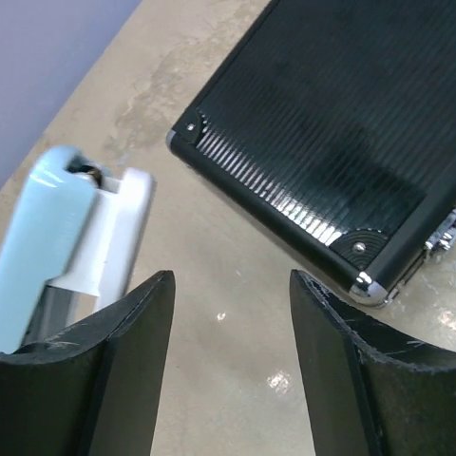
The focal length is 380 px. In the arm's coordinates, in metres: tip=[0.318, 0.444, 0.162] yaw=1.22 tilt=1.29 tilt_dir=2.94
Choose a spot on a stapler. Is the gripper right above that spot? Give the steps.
Stapler: pixel (72, 237)
Going straight down, the gripper lands at: (318, 324)
Gap right in the image ≈ -0.026 m
Gap up in the image ≈ 0.002 m
Image right, in the arm's axes = (cos(yaw), sin(yaw)) = (cos(1.22), sin(1.22)) = (0.344, 0.939)
Image up, in the arm's axes = (-sin(yaw), cos(yaw)) = (-0.939, 0.344)
Move = gap right × image right + gap up × image up = -0.026 × (0.344, 0.939) + 0.002 × (-0.939, 0.344) = (-0.011, -0.024) m
New position = tip + move = (0.318, 0.444) + (-0.011, -0.024) = (0.307, 0.420) m
Distance to move = √((-0.011)² + (-0.024)²) = 0.026 m
Lined up (within 0.02 m)? 0.026 ≥ 0.02, so no
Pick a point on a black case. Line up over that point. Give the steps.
Black case: pixel (351, 123)
Going straight down, the gripper lands at: (318, 324)
Gap right in the image ≈ 0.047 m
Gap up in the image ≈ 0.112 m
Image right, in the arm's axes = (cos(yaw), sin(yaw)) = (cos(1.22), sin(1.22)) = (0.344, 0.939)
Image up, in the arm's axes = (-sin(yaw), cos(yaw)) = (-0.939, 0.344)
Move = gap right × image right + gap up × image up = 0.047 × (0.344, 0.939) + 0.112 × (-0.939, 0.344) = (-0.089, 0.083) m
New position = tip + move = (0.318, 0.444) + (-0.089, 0.083) = (0.229, 0.527) m
Distance to move = √((-0.089)² + 0.083²) = 0.122 m
Lined up before the move (within 0.02 m)? 0.122 ≥ 0.02, so no
